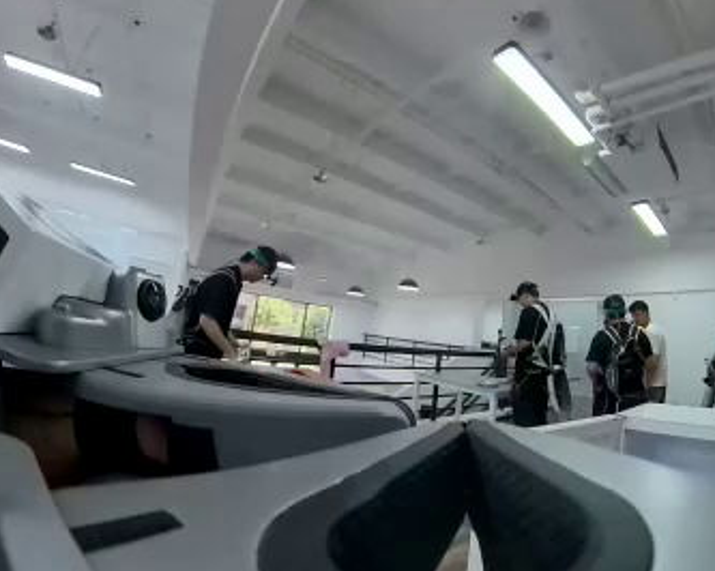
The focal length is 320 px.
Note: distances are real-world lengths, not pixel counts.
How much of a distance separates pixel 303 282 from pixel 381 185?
2.523 meters

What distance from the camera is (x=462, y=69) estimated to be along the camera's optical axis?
2.352m

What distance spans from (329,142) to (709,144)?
453.6cm

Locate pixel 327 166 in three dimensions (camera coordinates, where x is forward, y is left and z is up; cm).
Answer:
(475.4, 49.7, 173.9)

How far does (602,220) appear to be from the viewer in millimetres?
4328

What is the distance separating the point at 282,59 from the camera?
113.15 inches

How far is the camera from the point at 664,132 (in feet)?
6.143

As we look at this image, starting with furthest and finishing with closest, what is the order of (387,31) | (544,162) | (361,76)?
(544,162) > (361,76) > (387,31)

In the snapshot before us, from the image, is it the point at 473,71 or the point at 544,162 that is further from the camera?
the point at 544,162

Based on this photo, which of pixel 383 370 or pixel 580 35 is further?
pixel 383 370

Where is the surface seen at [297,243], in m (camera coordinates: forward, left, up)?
(6.893, 1.249, 0.846)

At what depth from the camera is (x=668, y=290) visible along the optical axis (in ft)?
11.335

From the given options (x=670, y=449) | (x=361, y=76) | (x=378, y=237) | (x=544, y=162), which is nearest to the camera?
(x=670, y=449)

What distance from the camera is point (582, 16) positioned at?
1.335m

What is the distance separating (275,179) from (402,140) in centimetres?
253.3

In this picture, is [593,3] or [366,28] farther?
[366,28]

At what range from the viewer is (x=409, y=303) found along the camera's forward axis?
618.0 cm

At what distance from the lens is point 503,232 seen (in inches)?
236.16

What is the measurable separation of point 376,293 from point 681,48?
19.391 ft

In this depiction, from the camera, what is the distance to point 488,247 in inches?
240.42

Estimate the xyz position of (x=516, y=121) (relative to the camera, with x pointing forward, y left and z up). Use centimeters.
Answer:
(279.9, -155.0, 172.2)

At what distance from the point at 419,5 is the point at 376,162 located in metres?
2.692

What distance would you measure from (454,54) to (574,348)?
4.758 meters
